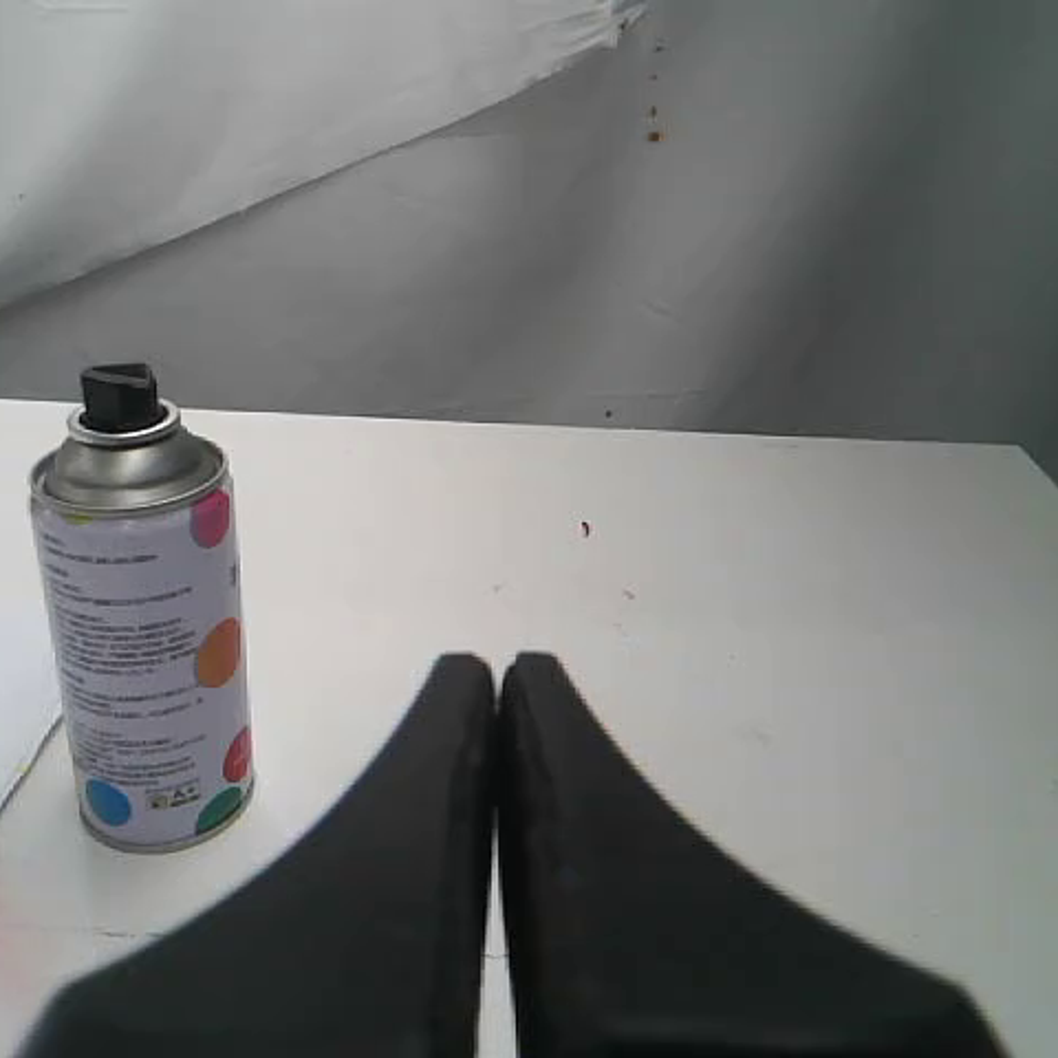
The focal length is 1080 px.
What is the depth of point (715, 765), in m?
0.421
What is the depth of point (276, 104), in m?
0.893
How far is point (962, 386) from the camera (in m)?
1.033
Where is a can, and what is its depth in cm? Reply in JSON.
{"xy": [144, 640], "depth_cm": 33.4}
